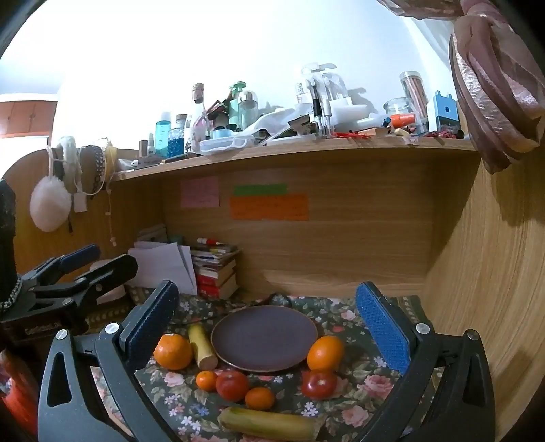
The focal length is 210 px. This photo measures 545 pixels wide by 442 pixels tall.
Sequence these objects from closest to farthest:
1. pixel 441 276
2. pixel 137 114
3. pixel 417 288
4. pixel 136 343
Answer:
1. pixel 136 343
2. pixel 441 276
3. pixel 417 288
4. pixel 137 114

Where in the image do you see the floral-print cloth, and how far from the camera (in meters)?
(371,384), 0.213 meters

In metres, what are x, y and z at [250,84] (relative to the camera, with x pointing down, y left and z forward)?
(-0.384, 0.044, 0.479)

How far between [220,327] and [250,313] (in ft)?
0.256

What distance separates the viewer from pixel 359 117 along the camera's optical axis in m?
0.285

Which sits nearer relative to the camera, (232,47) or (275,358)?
(275,358)

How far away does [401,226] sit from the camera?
41.5cm

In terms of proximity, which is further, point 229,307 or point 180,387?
point 229,307

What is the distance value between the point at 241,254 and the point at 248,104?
0.383 meters

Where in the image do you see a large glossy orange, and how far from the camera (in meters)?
[325, 352], 0.254 meters

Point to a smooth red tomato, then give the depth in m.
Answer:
(319, 383), 0.208 m

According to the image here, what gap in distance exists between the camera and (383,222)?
0.431m

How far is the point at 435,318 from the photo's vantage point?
303 mm

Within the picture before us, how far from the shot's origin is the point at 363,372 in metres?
0.245

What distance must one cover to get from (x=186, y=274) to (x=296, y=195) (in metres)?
0.333

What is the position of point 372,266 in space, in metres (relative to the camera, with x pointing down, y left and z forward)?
(0.099, -0.254, 0.457)

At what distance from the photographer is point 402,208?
0.408m

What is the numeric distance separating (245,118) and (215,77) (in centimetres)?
28.3

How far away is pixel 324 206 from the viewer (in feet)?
1.553

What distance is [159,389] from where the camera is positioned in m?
0.208
